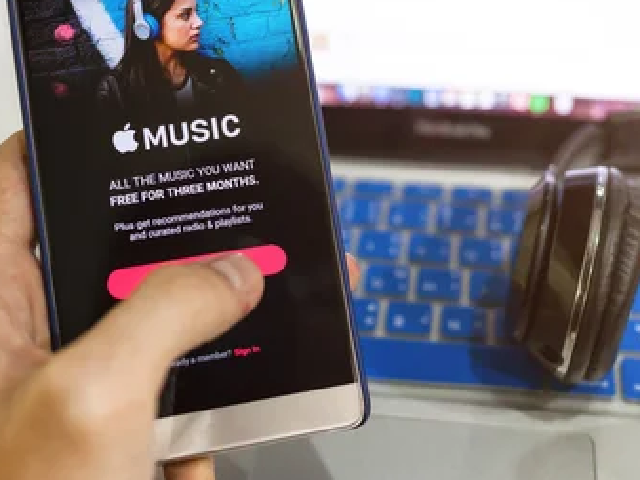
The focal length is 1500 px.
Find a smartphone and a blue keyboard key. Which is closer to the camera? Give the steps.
Smartphone: at (187, 153), depth ≈ 44.5 cm
Blue keyboard key: at (450, 362), depth ≈ 49.0 cm
Depths: 44.5 < 49.0
Closer to the camera: smartphone
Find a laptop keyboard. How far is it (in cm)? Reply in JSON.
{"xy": [469, 286], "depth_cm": 51.5}
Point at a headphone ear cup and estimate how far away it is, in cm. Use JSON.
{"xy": [614, 275], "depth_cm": 43.8}
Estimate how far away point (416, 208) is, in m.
0.55
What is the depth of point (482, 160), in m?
0.57
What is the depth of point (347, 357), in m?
0.44
